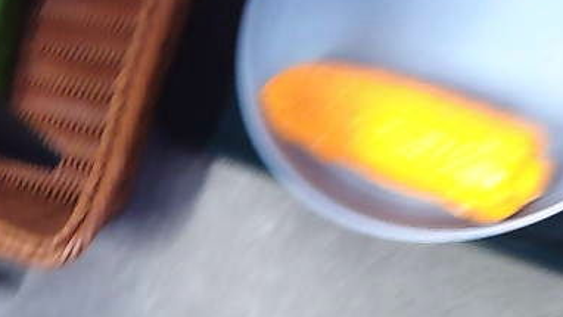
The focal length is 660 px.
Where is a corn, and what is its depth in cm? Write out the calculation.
Pixel: (442, 148)
Edge pixels: (268, 83), (546, 187)
Apparent size = √((546 - 268)² + (187 - 83)²) = 297 px
Actual size ≈ 13.2 cm
Distance = focal length × actual size / apparent size = 660 × 13.2 / 297 = 29.3 cm
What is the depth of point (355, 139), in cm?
29.2
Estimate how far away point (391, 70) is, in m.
0.331
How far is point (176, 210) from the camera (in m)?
0.380
